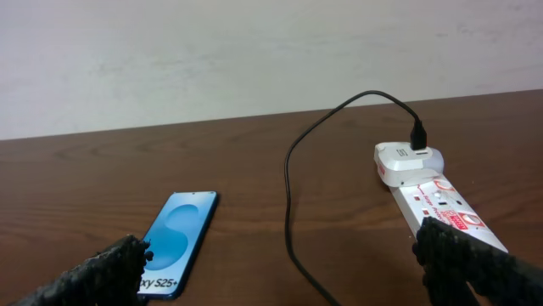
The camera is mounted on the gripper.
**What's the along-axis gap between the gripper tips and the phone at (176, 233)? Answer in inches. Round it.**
7

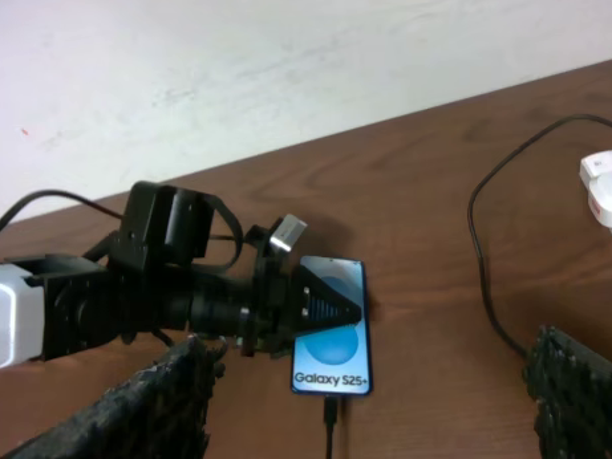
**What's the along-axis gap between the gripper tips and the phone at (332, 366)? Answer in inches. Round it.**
10

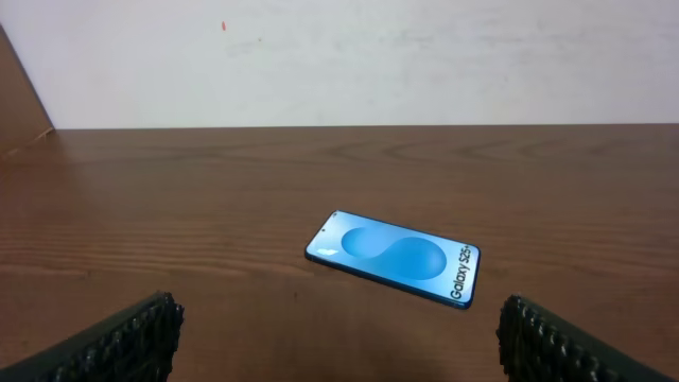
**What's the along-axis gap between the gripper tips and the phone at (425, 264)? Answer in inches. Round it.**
7

